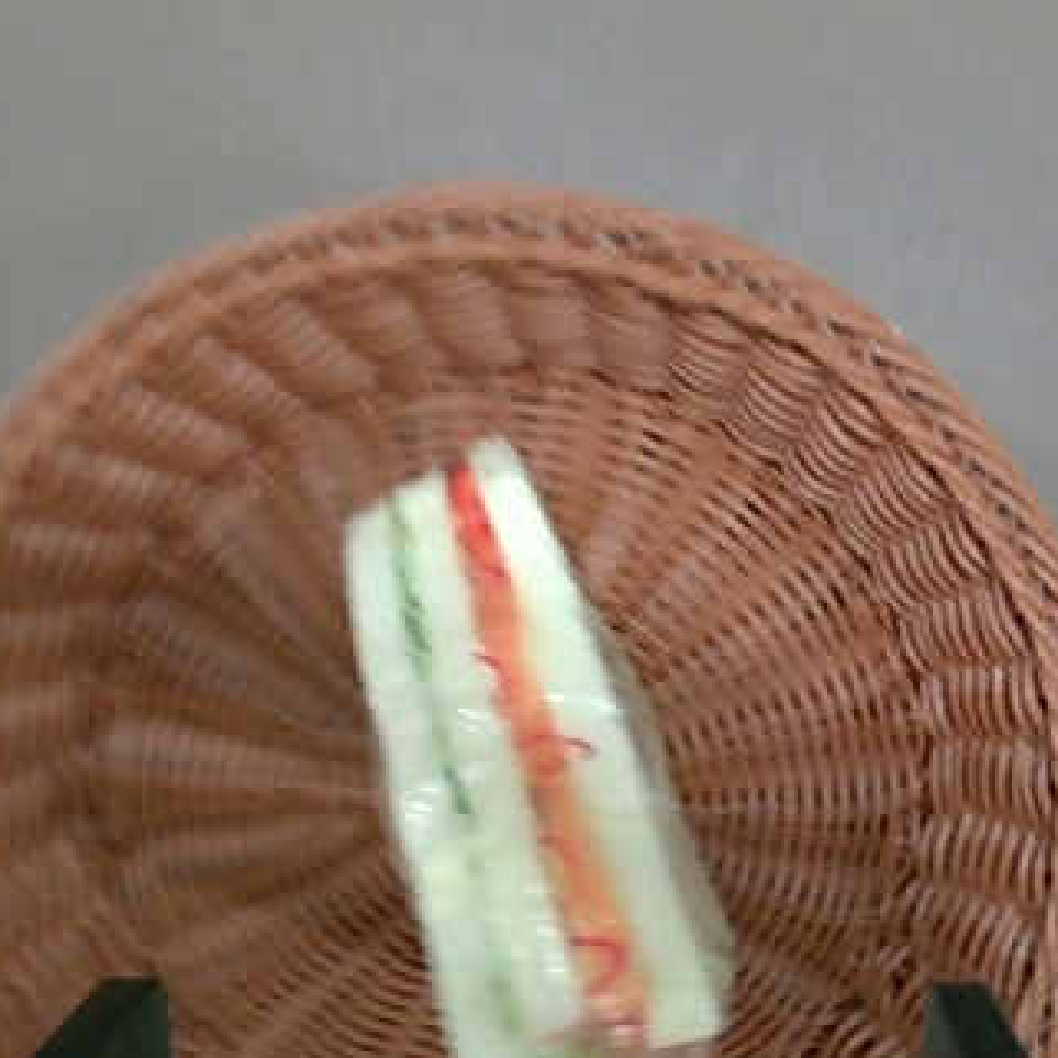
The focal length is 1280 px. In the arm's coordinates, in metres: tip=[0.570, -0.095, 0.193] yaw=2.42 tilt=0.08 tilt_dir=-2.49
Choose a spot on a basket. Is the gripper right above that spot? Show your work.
Basket: pixel (21, 515)
Going straight down, the gripper lands at: (580, 825)
Error right in the image ≈ -0.129 m
Error up in the image ≈ 0.061 m
Image right, in the arm's axes = (cos(yaw), sin(yaw)) = (cos(2.42), sin(2.42)) = (-0.751, 0.661)
Image up, in the arm's axes = (-sin(yaw), cos(yaw)) = (-0.661, -0.751)
Move = error right × image right + error up × image up = -0.129 × (-0.751, 0.661) + 0.061 × (-0.661, -0.751) = (0.057, -0.131) m
New position = tip + move = (0.570, -0.095) + (0.057, -0.131) = (0.627, -0.226) m
Distance to move = √(0.057² + (-0.131)²) = 0.143 m
Lined up (within 0.02 m)? 0.143 ≥ 0.02, so no
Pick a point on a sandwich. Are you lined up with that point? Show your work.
Sandwich: pixel (529, 779)
Going straight down, the gripper lands at: (580, 825)
Error right in the image ≈ -0.011 m
Error up in the image ≈ 0.008 m
Image right, in the arm's axes = (cos(yaw), sin(yaw)) = (cos(2.42), sin(2.42)) = (-0.751, 0.661)
Image up, in the arm's axes = (-sin(yaw), cos(yaw)) = (-0.661, -0.751)
Move = error right × image right + error up × image up = -0.011 × (-0.751, 0.661) + 0.008 × (-0.661, -0.751) = (0.003, -0.013) m
New position = tip + move = (0.570, -0.095) + (0.003, -0.013) = (0.573, -0.108) m
Distance to move = √(0.003² + (-0.013)²) = 0.013 m
Lined up (within 0.02 m)? 0.013 < 0.02, so yes
